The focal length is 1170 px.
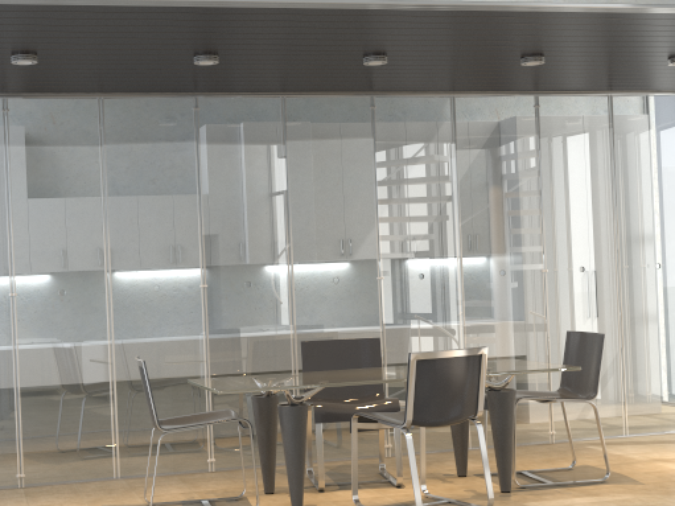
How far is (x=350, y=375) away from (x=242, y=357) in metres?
1.42

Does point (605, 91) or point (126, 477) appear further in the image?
point (605, 91)

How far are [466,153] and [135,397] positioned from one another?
10.1ft

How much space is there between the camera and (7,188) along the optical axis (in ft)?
25.8

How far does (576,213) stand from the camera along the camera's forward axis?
30.3 feet

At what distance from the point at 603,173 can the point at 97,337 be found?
4130 mm

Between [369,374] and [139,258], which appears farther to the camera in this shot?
[139,258]

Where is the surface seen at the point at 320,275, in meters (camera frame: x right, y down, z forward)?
(-0.13, 0.16, 8.58)

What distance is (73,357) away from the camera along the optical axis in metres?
8.00

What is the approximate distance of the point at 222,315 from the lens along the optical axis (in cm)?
831

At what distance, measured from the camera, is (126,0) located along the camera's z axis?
17.9 feet

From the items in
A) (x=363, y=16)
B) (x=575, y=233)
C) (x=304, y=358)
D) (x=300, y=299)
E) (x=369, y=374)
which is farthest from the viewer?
(x=575, y=233)

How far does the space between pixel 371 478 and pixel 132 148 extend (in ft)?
9.24

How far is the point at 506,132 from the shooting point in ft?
29.7

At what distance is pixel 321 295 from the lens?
8.58 m

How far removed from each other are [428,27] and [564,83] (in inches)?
101

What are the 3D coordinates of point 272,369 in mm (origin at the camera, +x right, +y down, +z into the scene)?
(-469, 841, 8445)

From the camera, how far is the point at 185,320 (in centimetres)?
823

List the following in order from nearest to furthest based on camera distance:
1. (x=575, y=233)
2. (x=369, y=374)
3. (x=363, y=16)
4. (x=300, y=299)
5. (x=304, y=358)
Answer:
(x=363, y=16) → (x=369, y=374) → (x=304, y=358) → (x=300, y=299) → (x=575, y=233)

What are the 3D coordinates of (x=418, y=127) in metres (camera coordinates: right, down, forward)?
(0.60, -0.94, 8.85)

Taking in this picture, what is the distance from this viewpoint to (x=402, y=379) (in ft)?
22.4

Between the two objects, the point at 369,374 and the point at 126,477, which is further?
the point at 126,477

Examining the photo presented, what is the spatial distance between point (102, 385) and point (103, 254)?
915mm
